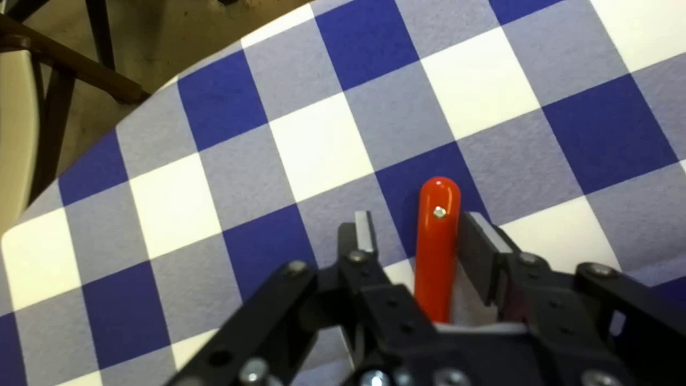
- Which has more distance from the camera: the spoon at (439, 249) or the point at (550, 290)?
- The spoon at (439, 249)
- I'd like the distance from the camera to the point at (109, 193). Round it.
- 8 in
- Quick one: depth of the point at (191, 271)? Round it.
- 8 in
- How far is the point at (626, 151) from me, looking through this camera? Round it.
- 7 in
- How much distance separates the camera from the point at (317, 119)? Round it.
- 8 in
- Is the point at (272, 152) more distant from the camera than 19 in?
- No
- Please tell me the depth of the point at (274, 184) as seen from the camera. Round it.
- 8 in
